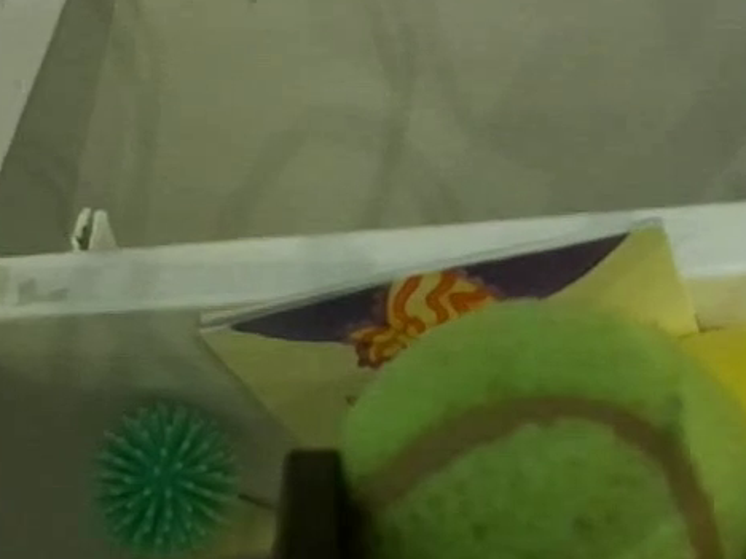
nearest pick (the green spiky ball near (166, 456), the yellow-green tennis ball near (549, 445)) = yellow-green tennis ball
the green spiky ball near (166, 456) width estimate (mm) = 34
Euclidean the green spiky ball near (166, 456)–the yellow-green tennis ball near (549, 445) (mm) = 152
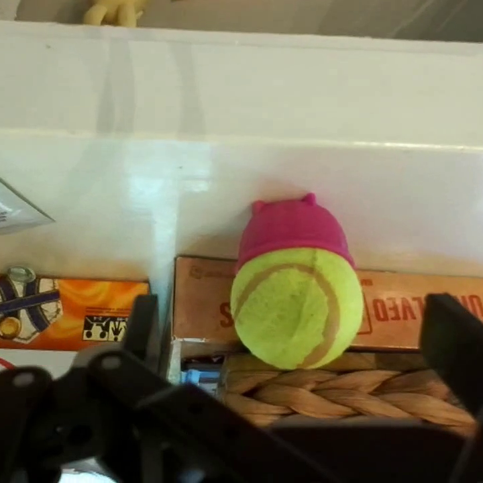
the yellow-green tennis ball near (297, 307) width estimate (mm) = 61
